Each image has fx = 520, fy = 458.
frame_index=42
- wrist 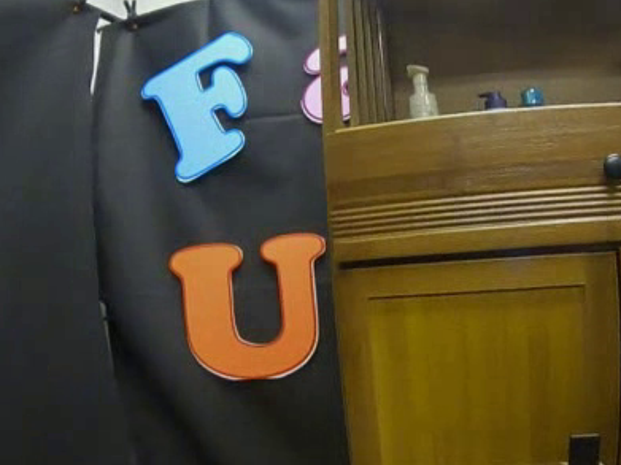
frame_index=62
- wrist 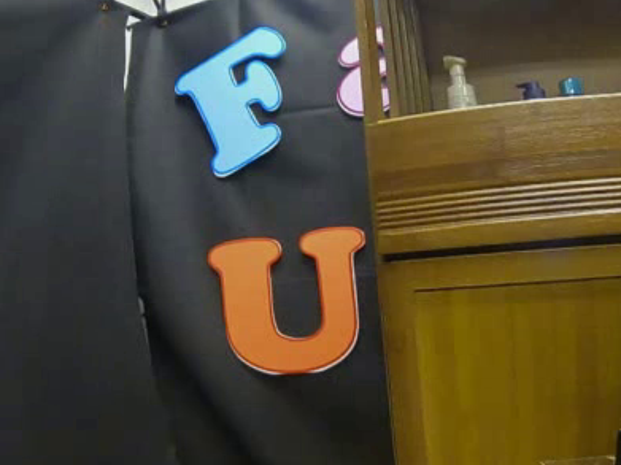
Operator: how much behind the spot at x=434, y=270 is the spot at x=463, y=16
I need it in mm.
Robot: 318 mm.
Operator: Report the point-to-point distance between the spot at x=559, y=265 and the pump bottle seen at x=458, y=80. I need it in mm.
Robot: 440 mm.
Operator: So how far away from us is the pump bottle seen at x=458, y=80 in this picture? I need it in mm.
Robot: 717 mm.
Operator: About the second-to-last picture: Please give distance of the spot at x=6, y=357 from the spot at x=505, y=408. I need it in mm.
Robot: 766 mm.
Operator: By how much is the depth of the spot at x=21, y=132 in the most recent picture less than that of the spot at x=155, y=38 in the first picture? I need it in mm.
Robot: 243 mm.
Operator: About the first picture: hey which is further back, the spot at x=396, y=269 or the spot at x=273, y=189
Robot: The spot at x=273, y=189.
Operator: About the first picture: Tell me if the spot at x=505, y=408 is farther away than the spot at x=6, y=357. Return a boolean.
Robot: False
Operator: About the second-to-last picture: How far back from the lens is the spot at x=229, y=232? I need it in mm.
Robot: 945 mm.
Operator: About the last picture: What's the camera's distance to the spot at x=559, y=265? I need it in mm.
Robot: 392 mm.
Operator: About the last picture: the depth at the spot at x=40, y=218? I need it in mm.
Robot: 807 mm.
